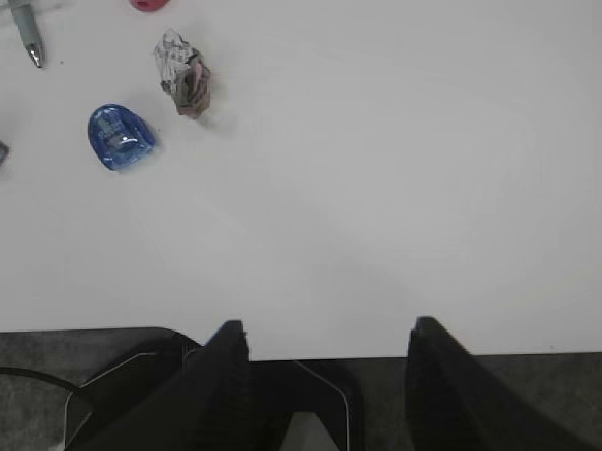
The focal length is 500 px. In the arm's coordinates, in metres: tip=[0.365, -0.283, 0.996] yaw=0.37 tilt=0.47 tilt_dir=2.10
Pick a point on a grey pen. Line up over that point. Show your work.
Grey pen: at (24, 18)
Spot straight below the gripper: (345, 279)
Offset right in the picture ≈ -0.226 m
Offset up in the picture ≈ 0.185 m
Picture right, in the arm's axes = (cos(yaw), sin(yaw)) = (cos(0.37), sin(0.37)) = (0.932, 0.362)
Picture up, in the arm's axes = (-sin(yaw), cos(yaw)) = (-0.362, 0.932)
Move = offset right · picture right + offset up · picture up = -0.226 · (0.932, 0.362) + 0.185 · (-0.362, 0.932) = (-0.278, 0.091) m
Goal = tip + move = (0.365, -0.283) + (-0.278, 0.091) = (0.087, -0.192) m
Distance to move = √((-0.278)² + 0.091²) = 0.293 m
Lined up to begin with (within 0.02 m)? 0.293 ≥ 0.02, so no
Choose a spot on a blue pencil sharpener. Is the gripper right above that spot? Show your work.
Blue pencil sharpener: at (120, 138)
Spot straight below the gripper: (345, 279)
Offset right in the picture ≈ -0.149 m
Offset up in the picture ≈ 0.095 m
Picture right, in the arm's axes = (cos(yaw), sin(yaw)) = (cos(0.37), sin(0.37)) = (0.932, 0.362)
Picture up, in the arm's axes = (-sin(yaw), cos(yaw)) = (-0.362, 0.932)
Move = offset right · picture right + offset up · picture up = -0.149 · (0.932, 0.362) + 0.095 · (-0.362, 0.932) = (-0.173, 0.035) m
Goal = tip + move = (0.365, -0.283) + (-0.173, 0.035) = (0.192, -0.248) m
Distance to move = √((-0.173)² + 0.035²) = 0.177 m
Lined up (within 0.02 m)? 0.177 ≥ 0.02, so no
